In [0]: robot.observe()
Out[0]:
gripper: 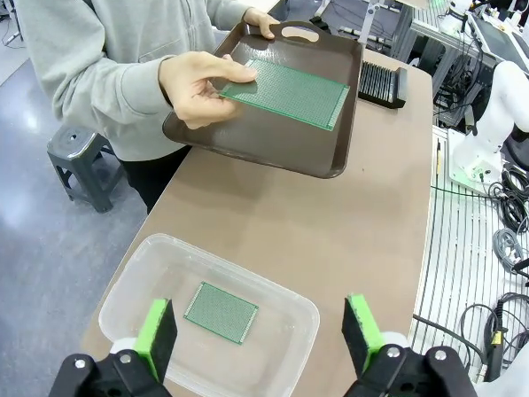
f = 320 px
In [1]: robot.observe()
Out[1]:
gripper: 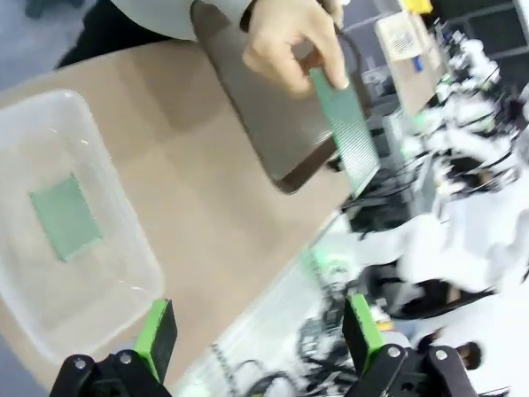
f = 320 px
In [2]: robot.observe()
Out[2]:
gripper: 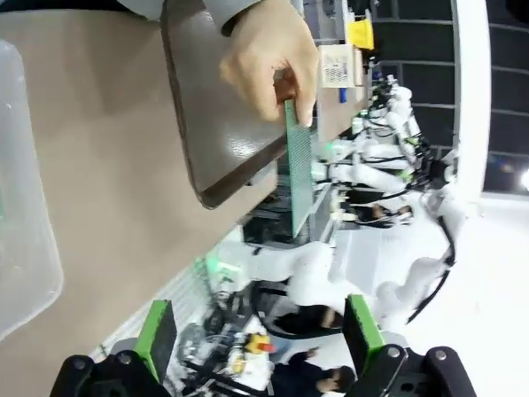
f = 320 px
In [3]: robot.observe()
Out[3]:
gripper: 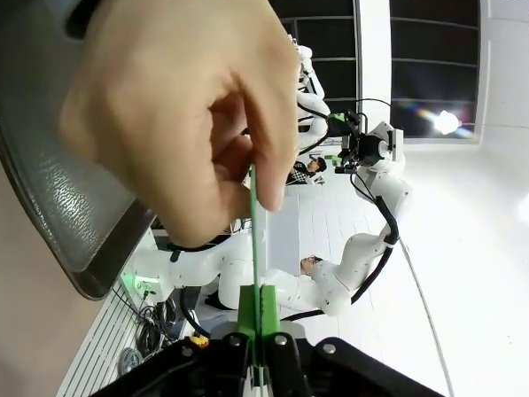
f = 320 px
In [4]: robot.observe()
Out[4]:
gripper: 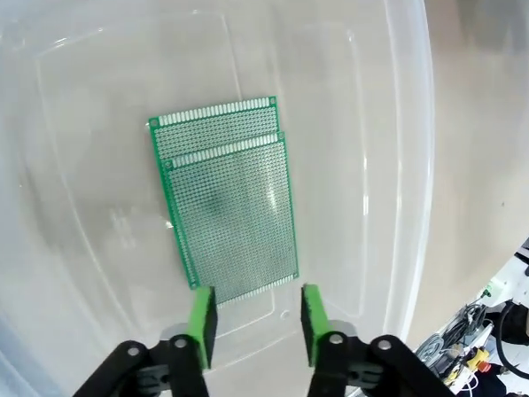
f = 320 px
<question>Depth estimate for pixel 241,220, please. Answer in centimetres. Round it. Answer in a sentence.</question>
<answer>Pixel 241,220 sits 21 cm from the camera.</answer>
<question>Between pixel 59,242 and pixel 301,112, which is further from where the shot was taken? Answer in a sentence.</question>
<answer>Of pixel 301,112 and pixel 59,242, the one sitting further away is pixel 301,112.</answer>
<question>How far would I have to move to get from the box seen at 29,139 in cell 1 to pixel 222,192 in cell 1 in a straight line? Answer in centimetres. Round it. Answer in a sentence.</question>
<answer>Between the box seen at 29,139 in cell 1 and pixel 222,192 in cell 1, the distance is 39 cm.</answer>
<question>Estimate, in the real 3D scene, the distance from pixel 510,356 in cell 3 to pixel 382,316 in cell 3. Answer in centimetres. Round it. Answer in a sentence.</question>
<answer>The actual distance between pixel 510,356 in cell 3 and pixel 382,316 in cell 3 is close to 139 cm.</answer>
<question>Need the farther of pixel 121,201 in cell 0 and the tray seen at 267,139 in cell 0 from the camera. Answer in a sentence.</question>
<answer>Of the two, pixel 121,201 in cell 0 and the tray seen at 267,139 in cell 0, the farther is pixel 121,201 in cell 0.</answer>
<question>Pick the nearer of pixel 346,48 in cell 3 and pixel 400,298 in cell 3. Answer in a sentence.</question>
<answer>Of pixel 346,48 in cell 3 and pixel 400,298 in cell 3, the shallower in depth is pixel 400,298 in cell 3.</answer>
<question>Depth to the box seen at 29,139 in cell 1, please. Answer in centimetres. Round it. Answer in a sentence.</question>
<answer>The range from the camera to the box seen at 29,139 in cell 1 is 38 cm.</answer>
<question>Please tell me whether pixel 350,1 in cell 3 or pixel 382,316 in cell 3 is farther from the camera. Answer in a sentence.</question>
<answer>From the camera's viewpoint, the farther of pixel 350,1 in cell 3 and pixel 382,316 in cell 3 is pixel 350,1 in cell 3.</answer>
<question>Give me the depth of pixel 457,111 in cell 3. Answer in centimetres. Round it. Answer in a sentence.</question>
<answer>The estimated depth of pixel 457,111 in cell 3 from the camera is 550 cm.</answer>
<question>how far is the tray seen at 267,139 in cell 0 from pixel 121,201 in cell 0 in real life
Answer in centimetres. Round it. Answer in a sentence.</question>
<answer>The distance of pixel 121,201 in cell 0 from the tray seen at 267,139 in cell 0 is about 141 cm.</answer>
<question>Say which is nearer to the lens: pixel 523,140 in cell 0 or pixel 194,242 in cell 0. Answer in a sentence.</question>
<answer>Of pixel 523,140 in cell 0 and pixel 194,242 in cell 0, nearest the camera position is pixel 194,242 in cell 0.</answer>
